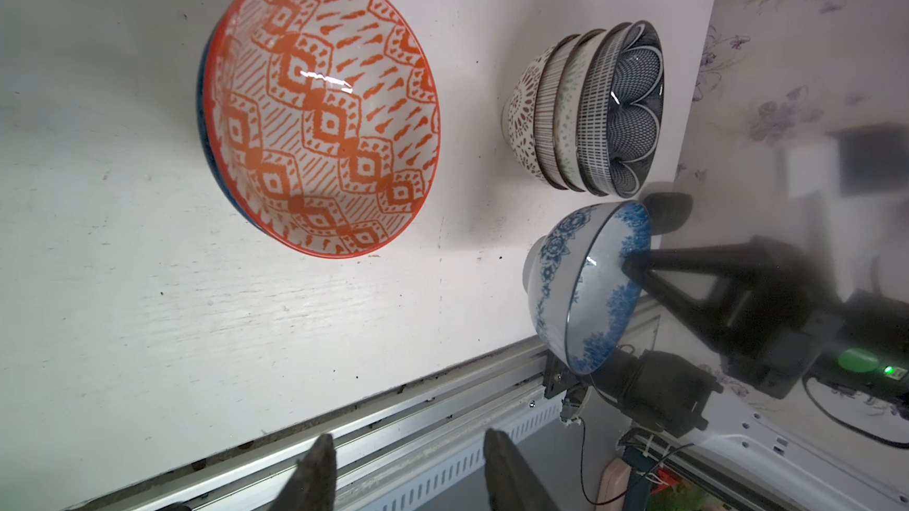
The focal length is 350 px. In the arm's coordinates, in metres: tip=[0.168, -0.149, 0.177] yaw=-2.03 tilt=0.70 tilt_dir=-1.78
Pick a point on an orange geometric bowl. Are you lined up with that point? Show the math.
Orange geometric bowl: at (321, 114)
Going straight down, the gripper lands at: (247, 270)
Error right in the picture ≈ 0.046 m
Error up in the picture ≈ 0.086 m
Picture right, in the arm's axes = (cos(yaw), sin(yaw)) = (cos(-2.03), sin(-2.03)) = (-0.443, -0.896)
Picture up, in the arm's axes = (-sin(yaw), cos(yaw)) = (0.896, -0.443)
Move = error right × picture right + error up × picture up = 0.046 × (-0.443, -0.896) + 0.086 × (0.896, -0.443) = (0.057, -0.079) m
Target = tip + move = (0.168, -0.149) + (0.057, -0.079) = (0.225, -0.228) m
Distance to move = √(0.057² + (-0.079)²) = 0.097 m
Lined up (within 0.02 m)? 0.097 ≥ 0.02, so no
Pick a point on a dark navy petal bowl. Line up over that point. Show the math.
Dark navy petal bowl: at (620, 109)
Going straight down, the gripper lands at: (247, 270)
Error right in the picture ≈ 0.288 m
Error up in the picture ≈ 0.094 m
Picture right, in the arm's axes = (cos(yaw), sin(yaw)) = (cos(-2.03), sin(-2.03)) = (-0.443, -0.896)
Picture up, in the arm's axes = (-sin(yaw), cos(yaw)) = (0.896, -0.443)
Move = error right × picture right + error up × picture up = 0.288 × (-0.443, -0.896) + 0.094 × (0.896, -0.443) = (-0.043, -0.300) m
Target = tip + move = (0.168, -0.149) + (-0.043, -0.300) = (0.125, -0.449) m
Distance to move = √((-0.043)² + (-0.300)²) = 0.303 m
Lined up before the move (within 0.02 m)? 0.303 ≥ 0.02, so no
